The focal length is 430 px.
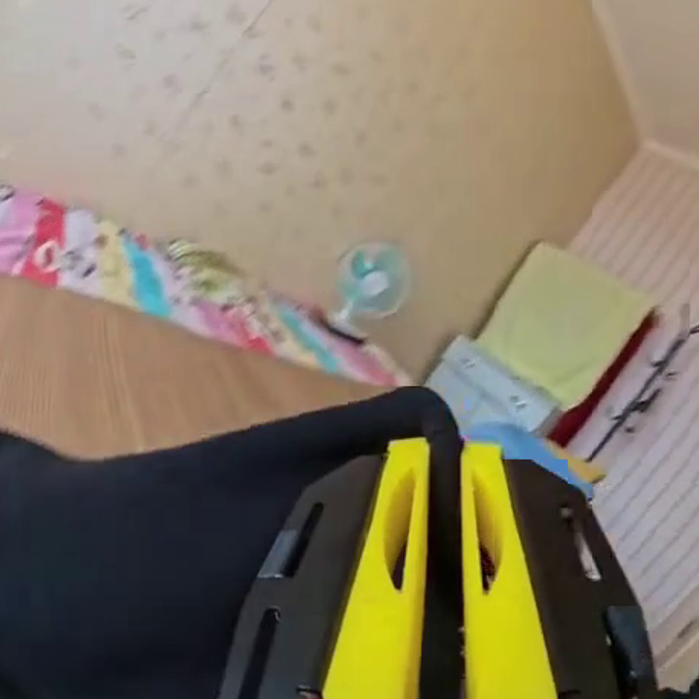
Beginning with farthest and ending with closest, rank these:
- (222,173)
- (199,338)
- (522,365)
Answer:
(522,365)
(222,173)
(199,338)

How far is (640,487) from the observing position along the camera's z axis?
84.97 inches

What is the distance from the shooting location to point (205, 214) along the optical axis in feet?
6.02

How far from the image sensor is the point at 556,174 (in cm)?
262.0

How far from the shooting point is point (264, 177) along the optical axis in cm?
188.0

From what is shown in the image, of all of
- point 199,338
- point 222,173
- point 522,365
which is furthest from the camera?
point 522,365

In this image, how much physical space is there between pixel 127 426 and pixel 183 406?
0.16 meters

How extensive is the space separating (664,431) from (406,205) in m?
2.07

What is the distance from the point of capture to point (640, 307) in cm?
223.2

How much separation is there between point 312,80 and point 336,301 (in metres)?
1.11

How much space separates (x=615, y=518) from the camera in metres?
2.21

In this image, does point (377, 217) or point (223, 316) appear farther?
point (377, 217)

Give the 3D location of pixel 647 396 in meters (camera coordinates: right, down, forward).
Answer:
(1.828, 0.217, 2.218)

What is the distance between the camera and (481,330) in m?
3.03

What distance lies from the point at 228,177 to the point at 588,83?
2.28m

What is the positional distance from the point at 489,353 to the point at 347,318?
1076 mm

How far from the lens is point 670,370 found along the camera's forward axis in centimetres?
224.9

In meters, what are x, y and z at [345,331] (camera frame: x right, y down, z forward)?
(-0.021, -0.084, 2.054)

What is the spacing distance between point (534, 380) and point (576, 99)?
1.90 metres

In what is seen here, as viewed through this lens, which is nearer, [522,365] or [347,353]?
[347,353]

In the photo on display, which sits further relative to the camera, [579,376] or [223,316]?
[579,376]

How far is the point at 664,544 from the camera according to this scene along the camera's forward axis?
6.378 feet

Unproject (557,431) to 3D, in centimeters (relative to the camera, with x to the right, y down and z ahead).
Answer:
(130.4, 48.5, 244.9)
